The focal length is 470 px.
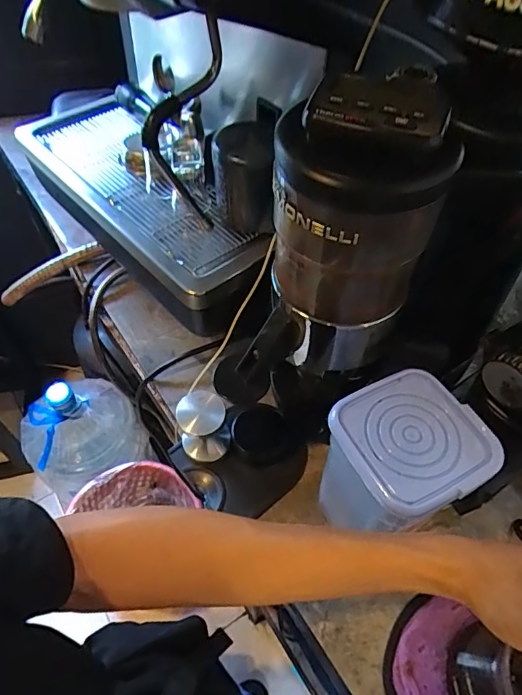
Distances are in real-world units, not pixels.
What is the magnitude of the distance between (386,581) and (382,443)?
0.11 metres

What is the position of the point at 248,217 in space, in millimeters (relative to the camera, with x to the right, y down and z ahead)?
(-14, -142, 515)

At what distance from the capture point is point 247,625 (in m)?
1.26

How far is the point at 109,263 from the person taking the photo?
71.7cm

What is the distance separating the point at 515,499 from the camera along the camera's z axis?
538 millimetres

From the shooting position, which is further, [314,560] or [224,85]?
[224,85]

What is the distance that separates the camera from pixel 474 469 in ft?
1.14

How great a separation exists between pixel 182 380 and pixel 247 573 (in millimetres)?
371

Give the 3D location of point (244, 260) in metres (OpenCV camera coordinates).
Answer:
(-0.017, -0.090, 0.488)

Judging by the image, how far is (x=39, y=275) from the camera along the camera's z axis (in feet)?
2.44

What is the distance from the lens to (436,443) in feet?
1.19

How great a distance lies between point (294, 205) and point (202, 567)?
0.791 feet

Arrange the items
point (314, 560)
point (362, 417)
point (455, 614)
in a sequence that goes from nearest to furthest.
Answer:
point (314, 560) < point (362, 417) < point (455, 614)

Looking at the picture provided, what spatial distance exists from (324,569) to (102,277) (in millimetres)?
571

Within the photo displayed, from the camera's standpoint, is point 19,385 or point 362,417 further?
point 19,385

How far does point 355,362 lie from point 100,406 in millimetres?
911

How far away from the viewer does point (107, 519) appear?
1.010ft

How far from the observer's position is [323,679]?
2.649ft

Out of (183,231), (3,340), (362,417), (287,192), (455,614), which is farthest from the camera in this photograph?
(3,340)

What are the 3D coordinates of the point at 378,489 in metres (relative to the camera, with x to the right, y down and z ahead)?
(0.086, 0.104, 0.347)

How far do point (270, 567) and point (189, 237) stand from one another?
1.212 feet

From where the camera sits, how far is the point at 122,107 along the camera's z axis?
66.2 cm

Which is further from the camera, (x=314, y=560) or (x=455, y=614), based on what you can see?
(x=455, y=614)
